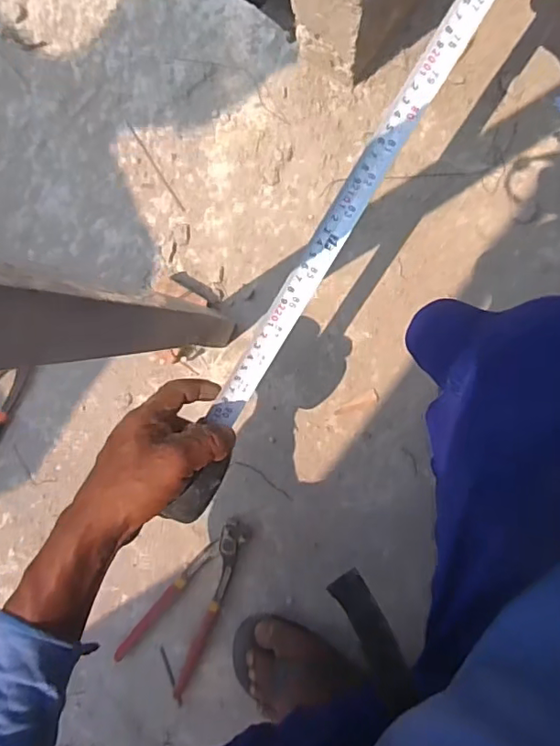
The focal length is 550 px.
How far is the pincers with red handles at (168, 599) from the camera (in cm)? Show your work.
Opposite edges: (236, 518), (178, 703)
Physical size ≈ 22.5 cm
Size in the image = sqrt((236 - 178)^2 + (703 - 518)^2) = 194 px
Depth = focal length * physical size / size in the image = 550 * 22.5 / 194 = 63.8 cm
